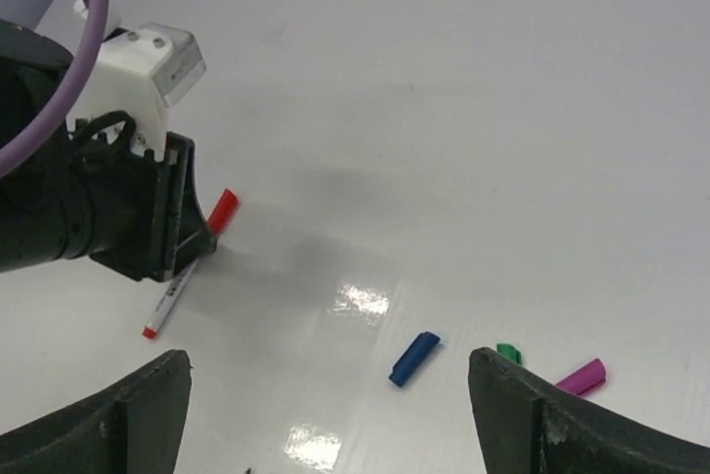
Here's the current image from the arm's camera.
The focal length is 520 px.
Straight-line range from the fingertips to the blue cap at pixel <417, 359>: 0.199 meters.
